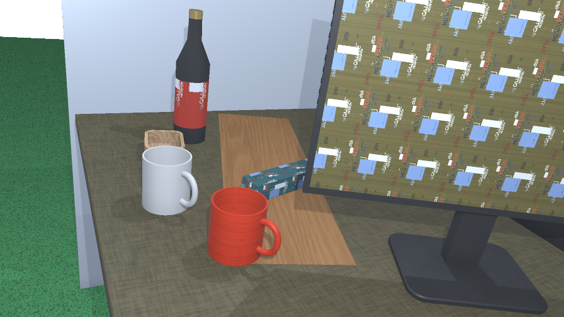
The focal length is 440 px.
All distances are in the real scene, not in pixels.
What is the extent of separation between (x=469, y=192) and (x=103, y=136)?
78.6cm

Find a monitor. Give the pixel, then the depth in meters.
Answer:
(447, 133), 0.629 meters

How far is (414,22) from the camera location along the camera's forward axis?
0.566 metres

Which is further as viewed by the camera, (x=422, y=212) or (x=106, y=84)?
(x=106, y=84)

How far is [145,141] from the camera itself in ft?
3.129

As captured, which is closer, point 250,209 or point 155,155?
point 250,209

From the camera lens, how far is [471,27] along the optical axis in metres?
0.569

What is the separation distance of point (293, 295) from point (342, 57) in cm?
33.7

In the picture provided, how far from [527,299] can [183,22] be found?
3.551ft

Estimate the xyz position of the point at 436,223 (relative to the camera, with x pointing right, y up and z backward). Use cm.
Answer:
(30.3, -12.8, -87.2)

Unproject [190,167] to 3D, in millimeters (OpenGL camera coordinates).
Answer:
(-159, -16, -769)

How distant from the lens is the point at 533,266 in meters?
0.780

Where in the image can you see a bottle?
(192, 83)

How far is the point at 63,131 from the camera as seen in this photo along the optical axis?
8.683 ft

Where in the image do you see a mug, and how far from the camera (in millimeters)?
(239, 231), 644 millimeters

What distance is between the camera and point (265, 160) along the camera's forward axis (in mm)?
1030

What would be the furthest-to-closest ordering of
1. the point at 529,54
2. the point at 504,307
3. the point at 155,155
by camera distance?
the point at 155,155
the point at 504,307
the point at 529,54

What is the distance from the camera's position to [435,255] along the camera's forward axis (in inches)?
29.63

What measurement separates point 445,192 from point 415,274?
140 mm

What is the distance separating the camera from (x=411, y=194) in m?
0.670
